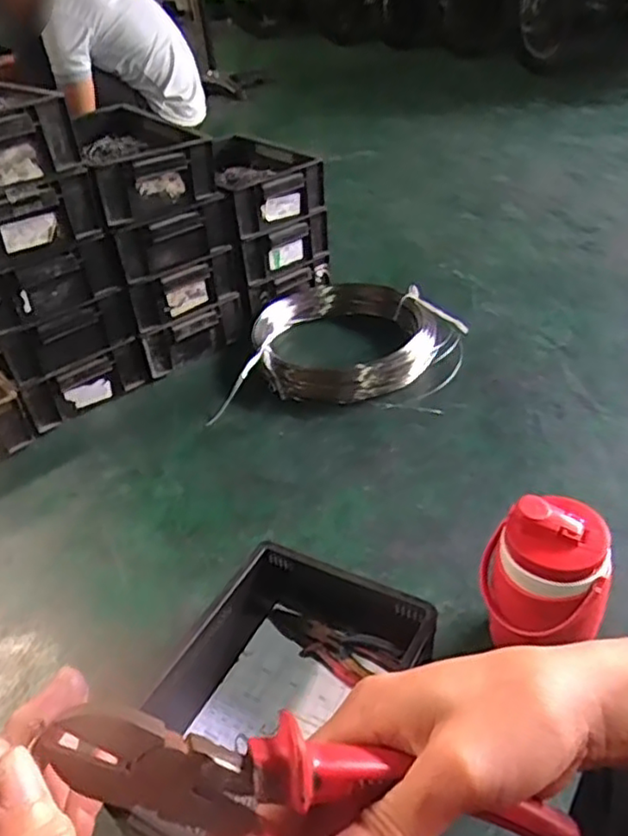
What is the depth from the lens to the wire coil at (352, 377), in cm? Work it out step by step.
Opposite edges: (252, 344), (437, 344)
Physical size across the view ~ 39.0 cm
Size in pixels = 437 - 252 = 185 px
Focal length ~ 660 px
Distance = focal length * physical size / size in pixels = 660 * 39.0 / 185 = 139.1 cm
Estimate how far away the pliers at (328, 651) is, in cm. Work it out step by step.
Opposite edges: (268, 616), (401, 659)
Physical size across the view ~ 17.6 cm
Size in pixels = sqrt((401 - 268)**2 + (659 - 616)**2) = 140 px
Distance = focal length * physical size / size in pixels = 660 * 17.6 / 140 = 83.0 cm
